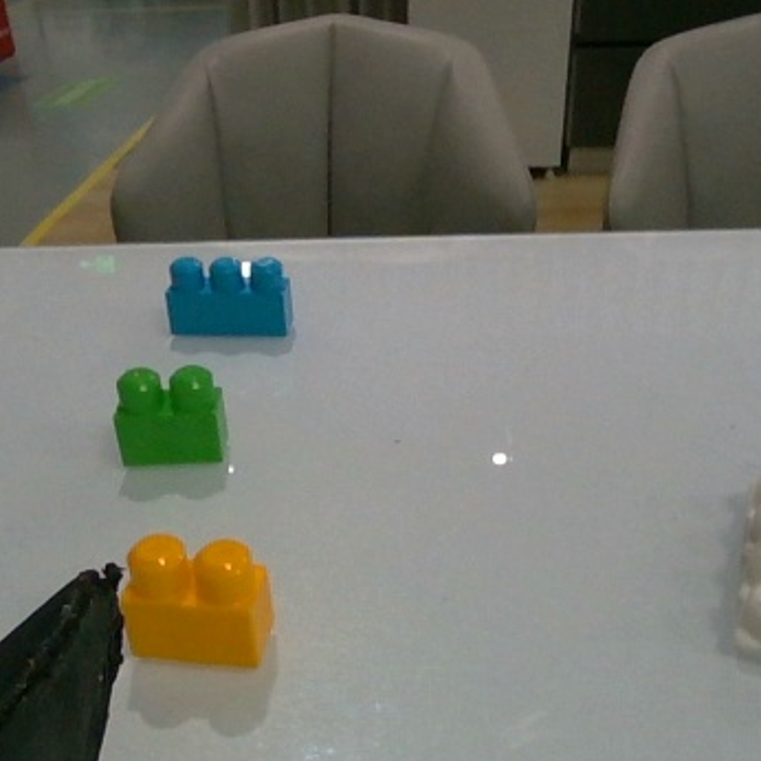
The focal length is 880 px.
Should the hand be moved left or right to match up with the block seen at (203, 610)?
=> Left
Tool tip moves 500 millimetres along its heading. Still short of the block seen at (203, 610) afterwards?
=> No
